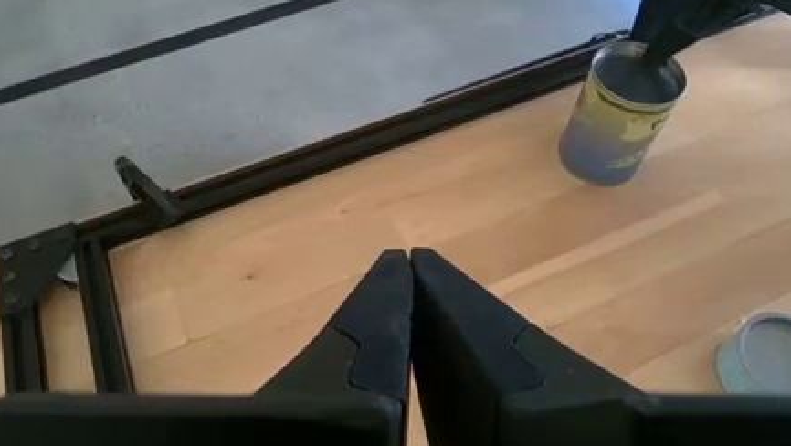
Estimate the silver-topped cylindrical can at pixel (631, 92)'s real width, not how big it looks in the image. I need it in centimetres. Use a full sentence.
The silver-topped cylindrical can at pixel (631, 92) has a width of 6.2 cm.
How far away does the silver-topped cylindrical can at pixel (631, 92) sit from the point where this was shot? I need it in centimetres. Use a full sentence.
Seen from the camera, the silver-topped cylindrical can at pixel (631, 92) lies at a depth of 43.0 cm.
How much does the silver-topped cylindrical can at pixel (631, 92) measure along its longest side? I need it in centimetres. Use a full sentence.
Based on the photo, the length of the silver-topped cylindrical can at pixel (631, 92) is estimated at 10.3 cm.
